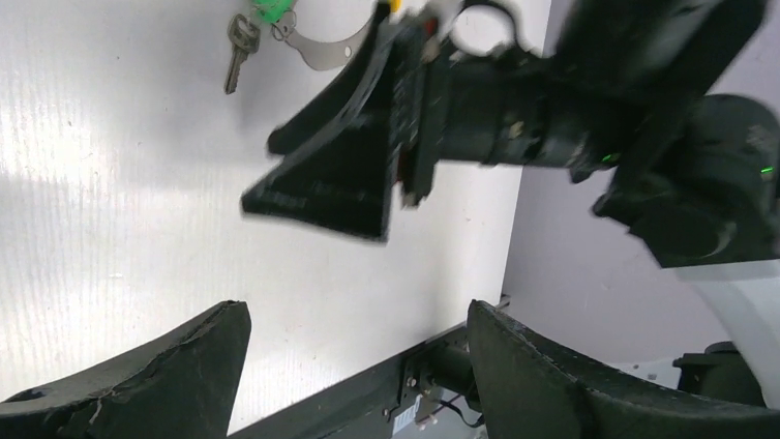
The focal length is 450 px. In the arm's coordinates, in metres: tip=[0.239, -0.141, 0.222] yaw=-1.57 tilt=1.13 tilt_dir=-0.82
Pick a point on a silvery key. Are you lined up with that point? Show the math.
Silvery key: pixel (240, 51)
Where the gripper would land if lowered straight down: (73, 246)
Offset right in the image: about 0.116 m
Offset up in the image: about 0.121 m
Image right, in the arm's axes = (cos(yaw), sin(yaw)) = (cos(-1.57), sin(-1.57)) = (0.001, -1.000)
Image up, in the arm's axes = (-sin(yaw), cos(yaw)) = (1.000, 0.001)
Move = offset right * image right + offset up * image up = 0.116 * (0.001, -1.000) + 0.121 * (1.000, 0.001) = (0.121, -0.116) m
Target = tip + move = (0.239, -0.141) + (0.121, -0.116) = (0.360, -0.257) m
Length of the move = sqrt(0.121^2 + (-0.116)^2) = 0.168 m
Lined up (within 0.02 m)? 0.168 >= 0.02, so no
